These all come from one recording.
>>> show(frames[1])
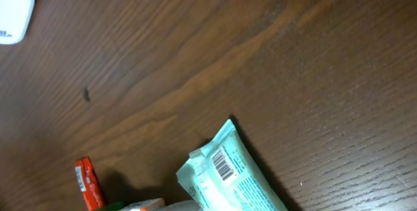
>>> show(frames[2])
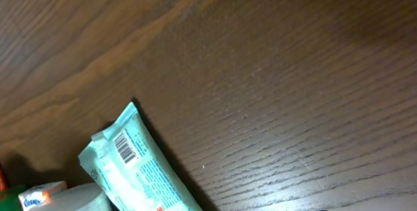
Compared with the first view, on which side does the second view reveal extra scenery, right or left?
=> Right.
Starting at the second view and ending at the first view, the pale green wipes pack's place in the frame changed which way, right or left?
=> Right.
